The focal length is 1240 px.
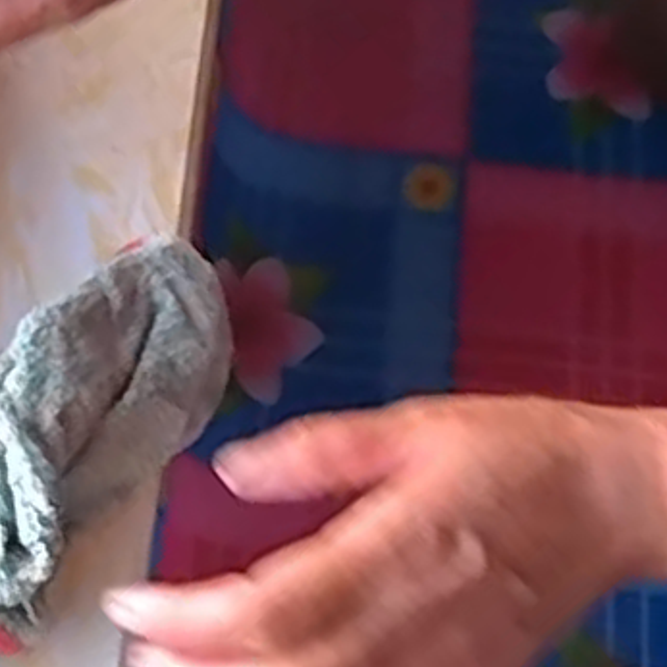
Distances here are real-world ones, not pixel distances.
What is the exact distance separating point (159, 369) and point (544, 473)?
0.154 meters

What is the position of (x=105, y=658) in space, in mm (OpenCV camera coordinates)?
(-80, 113, 443)

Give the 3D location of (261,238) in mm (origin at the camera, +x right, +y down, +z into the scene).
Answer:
(-48, -64, 828)

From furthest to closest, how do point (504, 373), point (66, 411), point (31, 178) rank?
point (504, 373) → point (31, 178) → point (66, 411)

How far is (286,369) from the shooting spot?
2.718 feet

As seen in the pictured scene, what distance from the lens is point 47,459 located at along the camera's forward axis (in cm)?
42.2

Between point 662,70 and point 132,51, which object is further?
point 662,70

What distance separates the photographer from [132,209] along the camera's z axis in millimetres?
490

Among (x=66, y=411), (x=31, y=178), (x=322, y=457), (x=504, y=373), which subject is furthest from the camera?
(x=504, y=373)

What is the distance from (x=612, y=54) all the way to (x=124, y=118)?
0.499 metres

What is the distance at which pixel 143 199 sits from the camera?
1.615ft

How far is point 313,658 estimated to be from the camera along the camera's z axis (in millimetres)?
353

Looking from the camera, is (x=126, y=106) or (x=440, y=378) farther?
(x=440, y=378)

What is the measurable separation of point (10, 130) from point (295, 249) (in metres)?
0.345

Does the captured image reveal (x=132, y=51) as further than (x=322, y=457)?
Yes

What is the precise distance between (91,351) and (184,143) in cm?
10.6

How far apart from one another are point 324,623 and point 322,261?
503 millimetres

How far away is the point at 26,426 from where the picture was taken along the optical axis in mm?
421

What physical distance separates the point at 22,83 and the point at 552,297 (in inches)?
17.30

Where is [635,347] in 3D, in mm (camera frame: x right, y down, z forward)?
(196, 8, 833)

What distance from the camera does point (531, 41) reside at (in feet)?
2.973

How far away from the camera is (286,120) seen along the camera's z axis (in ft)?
2.813

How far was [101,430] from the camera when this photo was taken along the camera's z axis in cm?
44.1
